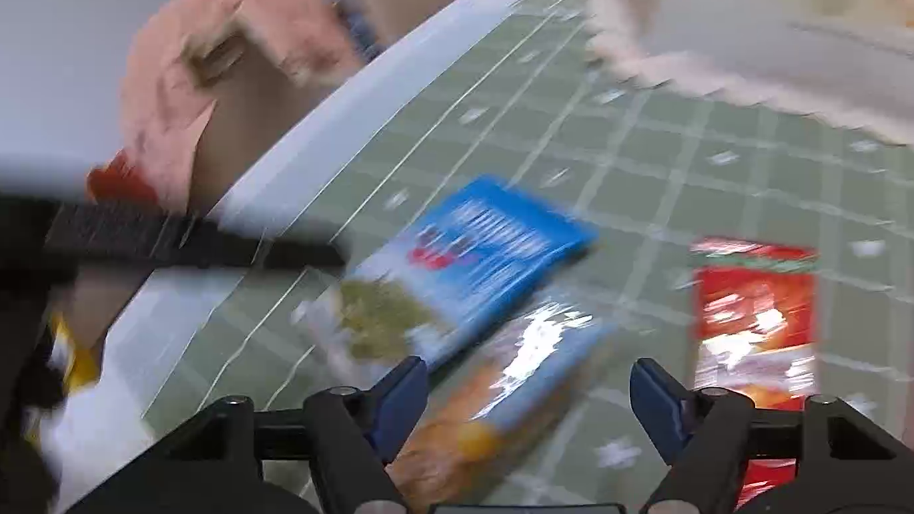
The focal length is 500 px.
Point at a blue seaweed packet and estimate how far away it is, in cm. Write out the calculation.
Location: (453, 270)
Endpoints: (332, 368), (542, 202)
Size in the image = sqrt((542 - 332)**2 + (368 - 202)**2) = 268 px
True size ~ 14.5 cm
Depth = focal length * true size / size in the image = 500 * 14.5 / 268 = 27.1 cm
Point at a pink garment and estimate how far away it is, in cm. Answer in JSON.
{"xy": [279, 2], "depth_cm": 76.2}
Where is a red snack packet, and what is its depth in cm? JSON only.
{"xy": [753, 288], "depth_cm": 22.7}
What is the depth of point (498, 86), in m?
0.40
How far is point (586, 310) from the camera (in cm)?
24.3
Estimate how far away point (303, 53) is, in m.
0.80
